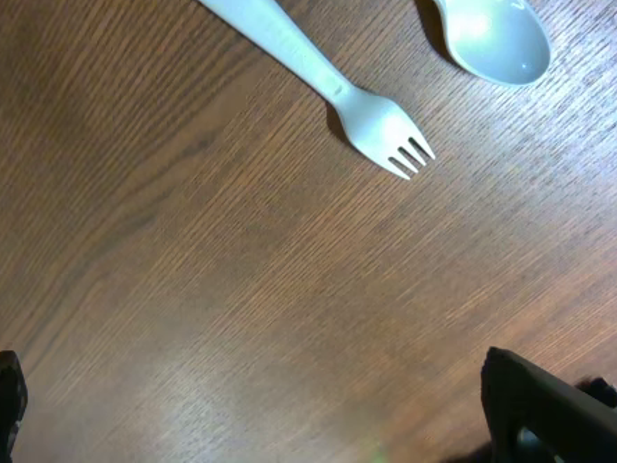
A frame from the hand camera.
**The spoon @ (498, 39) gets reached by a sideways scan starting at the image centre if the scan goes which way, right or left?**
Right.

**Is 'go right' good advice for getting the gripper to the fork @ (382, 134), judging by the camera view?**
Yes.

**Poking the fork @ (382, 134) so it drifts toward the spoon @ (498, 39): right or left side, as the camera sees it?**
Left.

